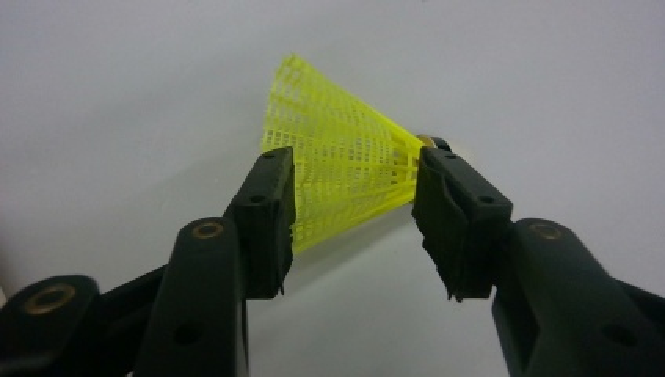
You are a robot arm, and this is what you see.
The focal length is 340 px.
From the viewpoint of this photo, point (330, 184) is 4.7 inches away.
Out of point (311, 256) and the yellow shuttlecock at (345, 172), closest to the camera is the yellow shuttlecock at (345, 172).
The camera sees point (250, 142) at a depth of 5.7 inches.
The camera sees point (141, 142) at a depth of 5.5 inches.
